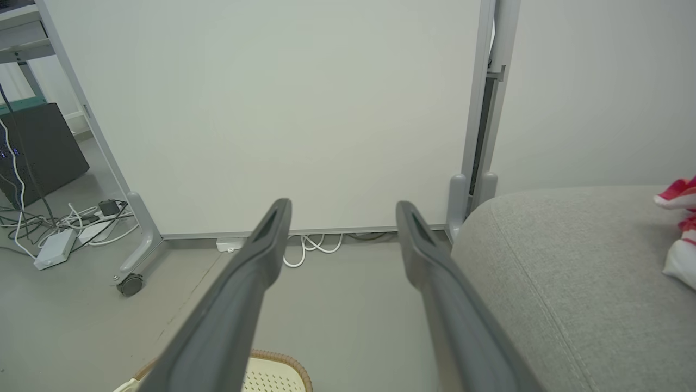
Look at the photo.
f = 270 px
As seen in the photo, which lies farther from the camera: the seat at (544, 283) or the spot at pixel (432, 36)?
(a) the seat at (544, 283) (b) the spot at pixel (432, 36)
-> (b)
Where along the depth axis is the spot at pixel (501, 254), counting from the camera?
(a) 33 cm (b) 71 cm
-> (a)
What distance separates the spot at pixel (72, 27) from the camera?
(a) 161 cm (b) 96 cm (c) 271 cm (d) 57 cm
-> (d)
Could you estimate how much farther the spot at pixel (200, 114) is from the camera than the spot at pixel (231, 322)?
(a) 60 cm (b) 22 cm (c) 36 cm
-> (a)
